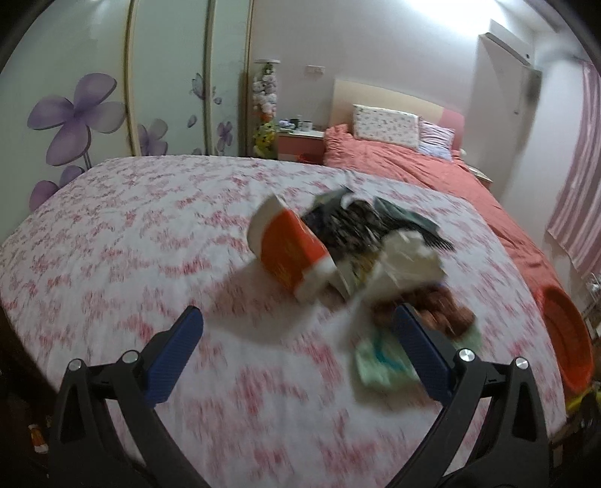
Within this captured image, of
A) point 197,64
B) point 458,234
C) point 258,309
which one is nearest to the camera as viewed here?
point 258,309

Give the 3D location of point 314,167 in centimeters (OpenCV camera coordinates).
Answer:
(3.5, -17.9, 50.9)

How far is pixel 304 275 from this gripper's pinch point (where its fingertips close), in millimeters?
71

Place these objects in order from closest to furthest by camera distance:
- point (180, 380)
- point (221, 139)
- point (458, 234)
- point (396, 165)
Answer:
point (180, 380), point (458, 234), point (396, 165), point (221, 139)

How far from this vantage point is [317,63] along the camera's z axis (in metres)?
1.70

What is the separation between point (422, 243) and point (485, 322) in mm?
140

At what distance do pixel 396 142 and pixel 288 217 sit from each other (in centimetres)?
206.1

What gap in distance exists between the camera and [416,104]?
69.28 inches

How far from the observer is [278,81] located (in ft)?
6.06

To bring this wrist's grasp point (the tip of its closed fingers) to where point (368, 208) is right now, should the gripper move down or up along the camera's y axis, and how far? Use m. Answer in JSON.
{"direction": "up", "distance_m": 0.077}

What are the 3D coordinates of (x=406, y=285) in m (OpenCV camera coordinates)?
(0.099, 0.037, 0.196)

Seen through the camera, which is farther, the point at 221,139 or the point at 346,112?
the point at 346,112

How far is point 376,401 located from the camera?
0.15m

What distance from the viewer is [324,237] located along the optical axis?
246 mm

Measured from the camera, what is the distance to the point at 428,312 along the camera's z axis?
17.7 centimetres

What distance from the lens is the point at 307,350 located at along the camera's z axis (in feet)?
0.59

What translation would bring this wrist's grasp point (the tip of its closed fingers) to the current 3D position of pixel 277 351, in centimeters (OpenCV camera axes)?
(-1.8, 5.4, 4.7)

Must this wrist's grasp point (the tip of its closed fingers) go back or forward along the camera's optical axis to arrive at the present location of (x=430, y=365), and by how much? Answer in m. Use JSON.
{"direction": "back", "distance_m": 0.058}

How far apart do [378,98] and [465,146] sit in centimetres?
119.2

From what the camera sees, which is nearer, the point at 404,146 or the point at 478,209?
the point at 478,209

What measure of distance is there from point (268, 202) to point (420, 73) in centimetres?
249.9

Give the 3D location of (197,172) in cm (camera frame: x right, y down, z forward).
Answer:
(-21.9, -15.6, 44.7)

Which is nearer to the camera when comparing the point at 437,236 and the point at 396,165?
the point at 437,236

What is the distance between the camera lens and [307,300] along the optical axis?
0.719 ft

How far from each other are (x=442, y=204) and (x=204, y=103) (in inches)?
62.62

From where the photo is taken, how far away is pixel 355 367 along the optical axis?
17.0cm

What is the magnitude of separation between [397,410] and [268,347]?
12.2 centimetres
